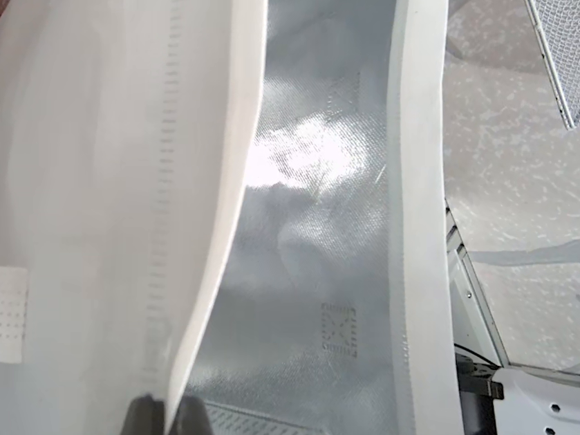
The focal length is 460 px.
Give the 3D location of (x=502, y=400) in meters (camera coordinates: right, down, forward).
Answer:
(0.188, 0.156, 0.527)

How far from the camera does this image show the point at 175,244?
0.330 ft

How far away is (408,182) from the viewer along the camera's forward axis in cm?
25.3

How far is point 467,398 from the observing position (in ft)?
1.754

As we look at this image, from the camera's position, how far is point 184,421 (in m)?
0.085

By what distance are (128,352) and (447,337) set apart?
0.175 m

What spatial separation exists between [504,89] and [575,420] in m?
0.380

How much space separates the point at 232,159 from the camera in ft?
0.304

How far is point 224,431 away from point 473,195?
611mm

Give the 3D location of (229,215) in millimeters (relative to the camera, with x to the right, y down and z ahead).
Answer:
(-12, 0, 92)

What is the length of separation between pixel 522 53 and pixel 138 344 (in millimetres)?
669

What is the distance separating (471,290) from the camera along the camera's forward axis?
0.849 meters

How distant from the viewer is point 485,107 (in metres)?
0.707

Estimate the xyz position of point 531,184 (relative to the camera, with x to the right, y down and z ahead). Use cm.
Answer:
(31.2, -4.9, 73.6)

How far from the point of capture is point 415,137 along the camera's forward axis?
25.3 cm

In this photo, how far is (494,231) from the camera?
801 mm
